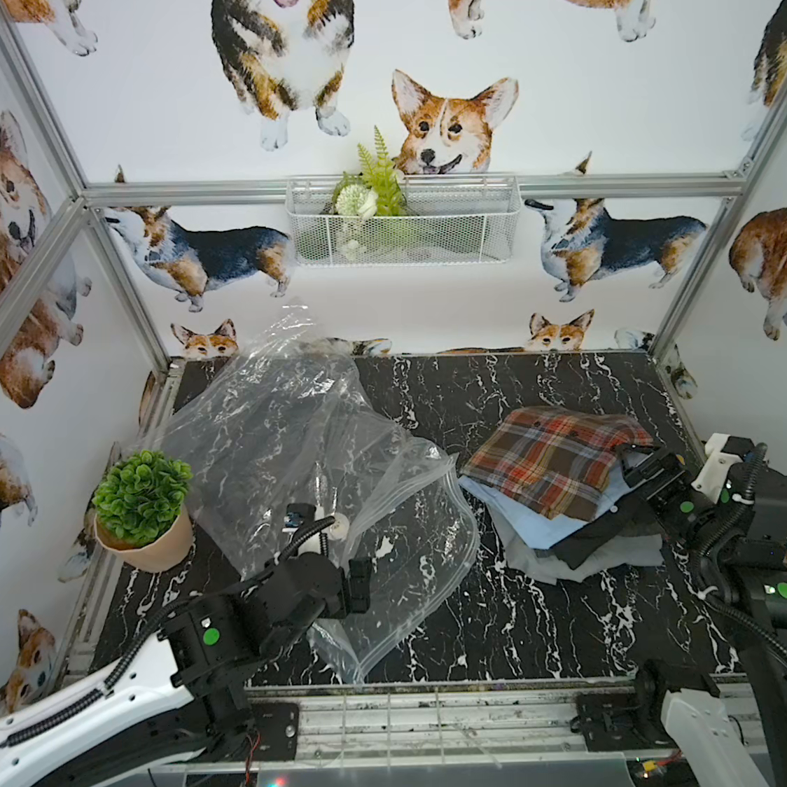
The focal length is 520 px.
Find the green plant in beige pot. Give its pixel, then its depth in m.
(143, 519), 0.825 m
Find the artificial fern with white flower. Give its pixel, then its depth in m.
(377, 190), 0.832 m
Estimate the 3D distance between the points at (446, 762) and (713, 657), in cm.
44.8
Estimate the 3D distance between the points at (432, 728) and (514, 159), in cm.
93.6
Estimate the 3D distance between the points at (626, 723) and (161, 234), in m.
1.145
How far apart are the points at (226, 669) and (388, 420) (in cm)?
67.6
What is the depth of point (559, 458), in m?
0.891
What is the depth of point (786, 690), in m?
0.459
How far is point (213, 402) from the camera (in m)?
1.136
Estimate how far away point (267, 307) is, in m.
1.137
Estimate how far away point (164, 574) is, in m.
0.912
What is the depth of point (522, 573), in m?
0.894
